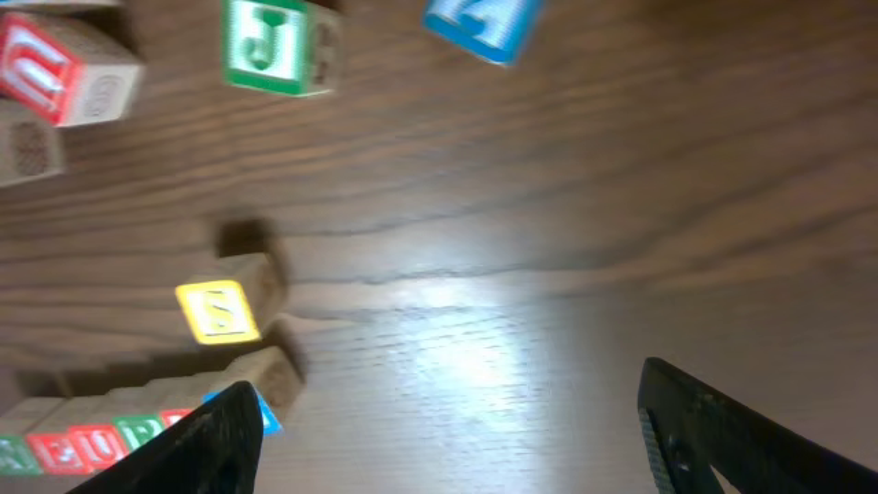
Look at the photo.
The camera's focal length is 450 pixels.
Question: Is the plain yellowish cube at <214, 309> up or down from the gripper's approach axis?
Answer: Down.

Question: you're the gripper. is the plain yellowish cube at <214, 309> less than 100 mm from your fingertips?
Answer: No.

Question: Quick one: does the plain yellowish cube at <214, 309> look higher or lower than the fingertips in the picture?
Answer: Higher.

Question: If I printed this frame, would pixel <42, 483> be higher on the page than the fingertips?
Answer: No.

